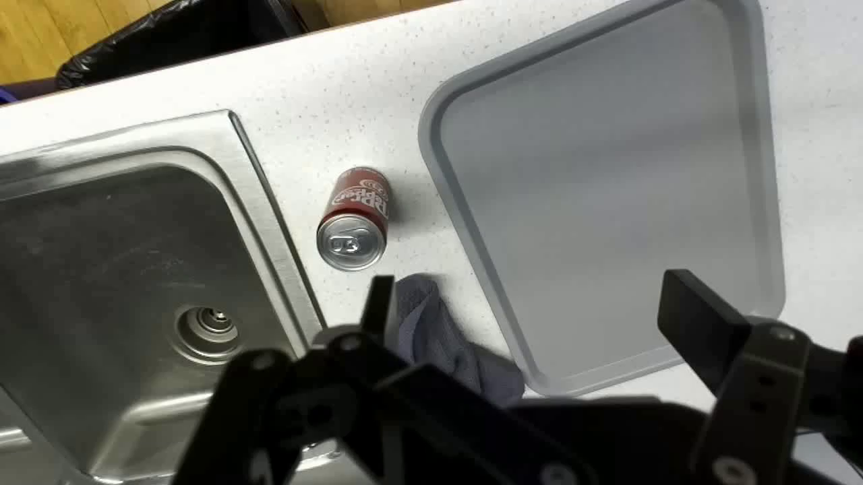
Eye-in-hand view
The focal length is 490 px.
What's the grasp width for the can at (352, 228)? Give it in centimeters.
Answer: 5.2 centimeters
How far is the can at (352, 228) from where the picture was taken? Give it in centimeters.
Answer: 38.5 centimeters
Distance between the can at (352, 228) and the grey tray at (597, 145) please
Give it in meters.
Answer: 0.245 meters
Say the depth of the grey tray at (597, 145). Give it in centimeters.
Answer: 46.6 centimeters
